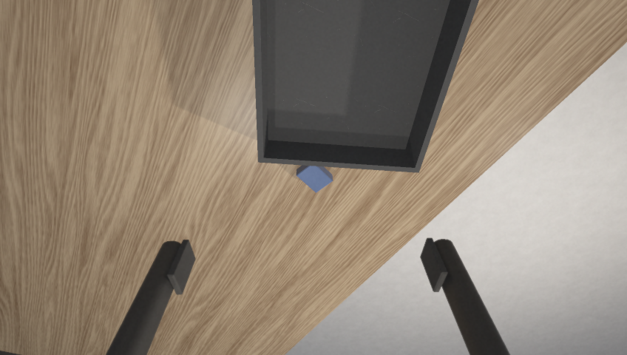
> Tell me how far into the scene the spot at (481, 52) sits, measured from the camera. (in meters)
Approx. 0.367 m.
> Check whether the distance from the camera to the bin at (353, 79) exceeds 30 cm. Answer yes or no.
Yes.
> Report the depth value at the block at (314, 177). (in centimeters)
Approx. 45.2 cm.
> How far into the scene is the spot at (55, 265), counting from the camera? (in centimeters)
Approx. 60.2 cm.
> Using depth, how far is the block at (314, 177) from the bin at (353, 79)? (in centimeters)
Approx. 15.5 cm.
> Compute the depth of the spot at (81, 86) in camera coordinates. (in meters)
Approx. 0.390 m.
